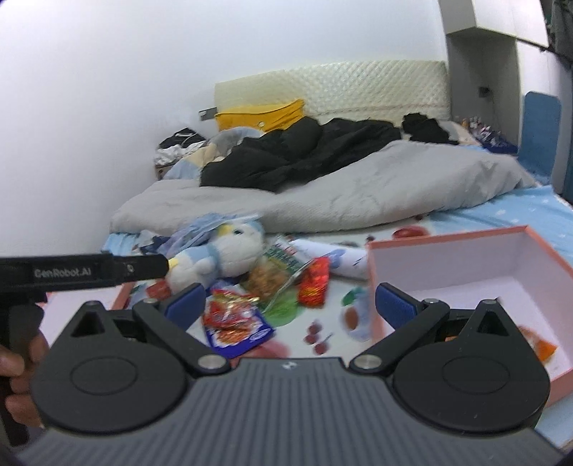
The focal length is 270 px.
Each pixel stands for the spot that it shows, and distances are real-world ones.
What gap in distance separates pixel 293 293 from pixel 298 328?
0.301ft

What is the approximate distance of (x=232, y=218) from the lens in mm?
579

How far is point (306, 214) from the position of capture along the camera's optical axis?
0.66 m

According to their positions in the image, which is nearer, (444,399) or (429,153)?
(444,399)

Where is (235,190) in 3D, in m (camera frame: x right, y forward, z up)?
(-0.179, 0.832, 0.101)

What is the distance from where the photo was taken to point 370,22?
151.1cm

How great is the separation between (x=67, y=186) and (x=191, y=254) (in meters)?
1.10

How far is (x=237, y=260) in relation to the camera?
52.3cm

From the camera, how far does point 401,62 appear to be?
157.6 centimetres

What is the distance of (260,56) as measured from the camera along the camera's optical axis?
5.739 feet

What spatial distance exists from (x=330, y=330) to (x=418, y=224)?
384 millimetres

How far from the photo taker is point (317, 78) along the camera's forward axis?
5.682 ft

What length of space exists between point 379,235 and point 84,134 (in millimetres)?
1548

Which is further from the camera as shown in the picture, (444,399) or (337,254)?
(337,254)

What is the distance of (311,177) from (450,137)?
41.12 inches

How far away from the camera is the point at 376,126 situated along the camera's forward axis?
2.961ft

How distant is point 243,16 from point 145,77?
897 mm

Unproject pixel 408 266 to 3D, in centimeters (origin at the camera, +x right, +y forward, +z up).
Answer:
(20.1, 42.3, -7.5)

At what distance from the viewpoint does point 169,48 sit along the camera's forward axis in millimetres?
1750

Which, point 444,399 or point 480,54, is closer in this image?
point 444,399

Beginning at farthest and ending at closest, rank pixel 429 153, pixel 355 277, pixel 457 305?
1. pixel 429 153
2. pixel 355 277
3. pixel 457 305

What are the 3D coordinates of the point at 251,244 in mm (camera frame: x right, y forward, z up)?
(-83, 548, -45)

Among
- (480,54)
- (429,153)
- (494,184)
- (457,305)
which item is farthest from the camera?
(480,54)
